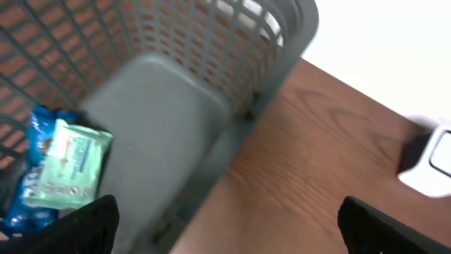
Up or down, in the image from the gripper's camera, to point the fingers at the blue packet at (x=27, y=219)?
Down.
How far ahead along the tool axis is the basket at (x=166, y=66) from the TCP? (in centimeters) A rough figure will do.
41 cm.
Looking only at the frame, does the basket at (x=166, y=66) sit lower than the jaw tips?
No.
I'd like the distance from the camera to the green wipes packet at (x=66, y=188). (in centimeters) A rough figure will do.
32 cm.
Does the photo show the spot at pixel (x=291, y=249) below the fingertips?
Yes.
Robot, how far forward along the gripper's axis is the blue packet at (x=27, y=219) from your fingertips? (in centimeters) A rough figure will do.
15 cm.
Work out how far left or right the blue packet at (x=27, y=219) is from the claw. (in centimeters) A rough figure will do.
Left: 27 cm.
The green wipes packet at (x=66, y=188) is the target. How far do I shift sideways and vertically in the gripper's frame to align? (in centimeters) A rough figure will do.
Left: 23 cm, then down: 15 cm.
